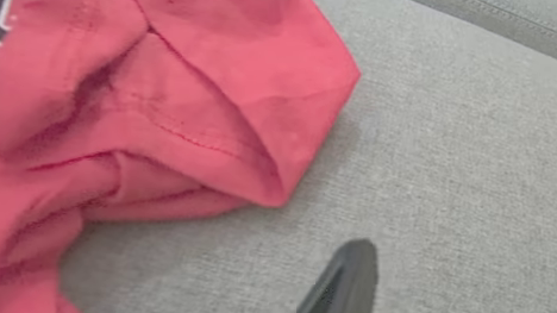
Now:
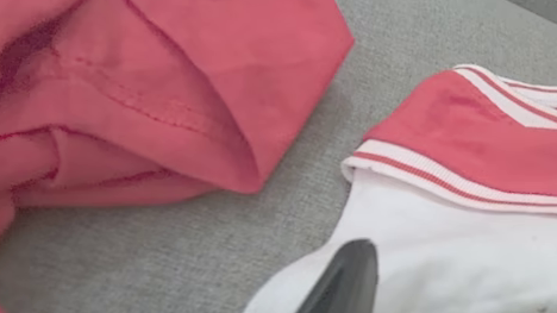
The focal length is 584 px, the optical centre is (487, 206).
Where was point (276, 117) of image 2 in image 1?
[296, 141]
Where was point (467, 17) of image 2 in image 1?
[459, 50]
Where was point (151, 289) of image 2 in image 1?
[196, 290]
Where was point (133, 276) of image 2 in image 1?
[180, 279]
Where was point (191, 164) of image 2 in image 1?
[226, 182]
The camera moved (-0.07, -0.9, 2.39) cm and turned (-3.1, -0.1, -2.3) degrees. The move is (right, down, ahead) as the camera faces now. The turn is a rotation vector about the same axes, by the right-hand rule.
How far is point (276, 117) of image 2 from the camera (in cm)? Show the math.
Match in image 1: (296, 141)
Lens distortion: small
Corrected for the turn = (296, 141) rotated by (3.1, 0.1, 2.3) degrees = (299, 101)
Disparity in x = 299 - 276 = 23 px
Pixels from centre = 299 - 487 = -188 px
Depth = (focal length · move right - pixels from centre · move ahead) / disparity = (584 · (-0.07) - (-188) · 2.39) / 23 = (-40.88 - (-449.32)) / 23 = 408.44 / 23 = 17.8 cm
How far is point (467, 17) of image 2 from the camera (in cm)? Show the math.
Match in image 1: (459, 50)
Lens distortion: small
Corrected for the turn = (459, 50) rotated by (3.1, 0.1, 2.3) degrees = (467, 15)
Disparity in y = 15 - 17 = -2 px, too small to triangulate
Depth by eye ≈ 31.7 cm
